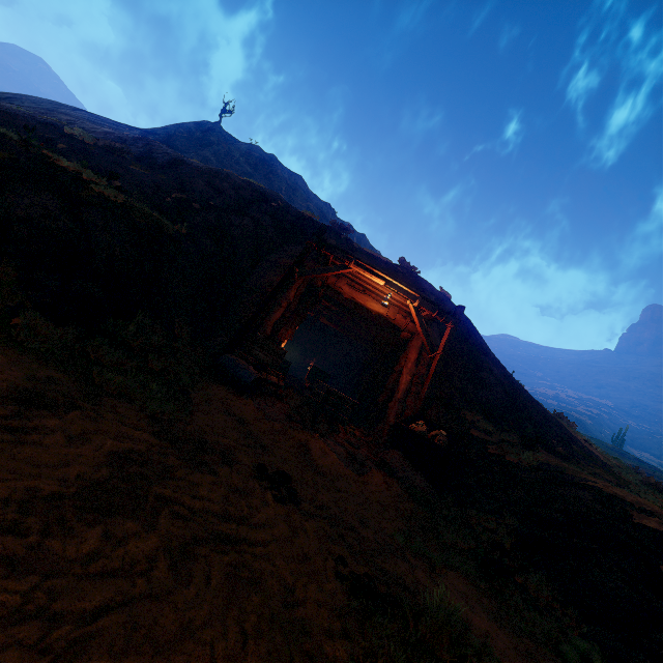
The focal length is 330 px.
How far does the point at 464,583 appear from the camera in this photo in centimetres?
420

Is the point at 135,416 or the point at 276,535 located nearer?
the point at 276,535

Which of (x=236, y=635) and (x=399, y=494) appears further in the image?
(x=399, y=494)

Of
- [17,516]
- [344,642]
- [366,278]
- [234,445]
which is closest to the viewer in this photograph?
[17,516]

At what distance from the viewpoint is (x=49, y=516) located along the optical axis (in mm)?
1766

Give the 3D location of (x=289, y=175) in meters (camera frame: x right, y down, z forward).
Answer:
(-5.17, -19.22, 40.88)

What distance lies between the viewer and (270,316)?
10312 millimetres

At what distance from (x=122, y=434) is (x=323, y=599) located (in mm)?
2229

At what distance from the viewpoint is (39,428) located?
2.47m

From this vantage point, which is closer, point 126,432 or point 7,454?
point 7,454

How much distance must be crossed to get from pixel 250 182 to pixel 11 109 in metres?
8.60

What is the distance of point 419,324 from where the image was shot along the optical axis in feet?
32.1

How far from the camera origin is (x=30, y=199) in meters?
5.44

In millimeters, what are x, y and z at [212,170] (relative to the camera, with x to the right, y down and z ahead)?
(-5627, -7642, 15727)

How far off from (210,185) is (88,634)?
15996 mm

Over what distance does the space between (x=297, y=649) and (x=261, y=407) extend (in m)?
5.46

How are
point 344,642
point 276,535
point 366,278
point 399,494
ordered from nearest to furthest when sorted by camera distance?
point 344,642
point 276,535
point 399,494
point 366,278

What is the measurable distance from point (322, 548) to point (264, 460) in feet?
5.65

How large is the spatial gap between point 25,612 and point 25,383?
233cm

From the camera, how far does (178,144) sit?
34469mm

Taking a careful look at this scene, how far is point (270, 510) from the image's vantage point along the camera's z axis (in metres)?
3.18

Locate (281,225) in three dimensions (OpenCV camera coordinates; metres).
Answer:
(-2.03, -4.29, 13.41)

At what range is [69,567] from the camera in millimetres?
1577
